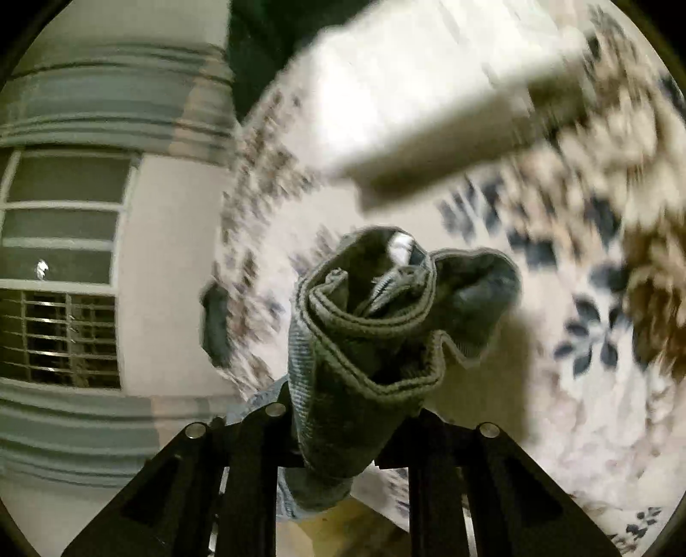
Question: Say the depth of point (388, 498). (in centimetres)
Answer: Its depth is about 28.6 centimetres.

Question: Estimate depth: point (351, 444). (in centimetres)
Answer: It's about 6.6 centimetres away.

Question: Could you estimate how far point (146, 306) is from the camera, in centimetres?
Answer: Close to 111.7 centimetres.

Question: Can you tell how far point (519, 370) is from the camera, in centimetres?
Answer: Looks like 16.8 centimetres.

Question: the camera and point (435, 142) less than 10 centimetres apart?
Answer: No.

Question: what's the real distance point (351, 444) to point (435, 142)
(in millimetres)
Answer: It comes to 214 millimetres.

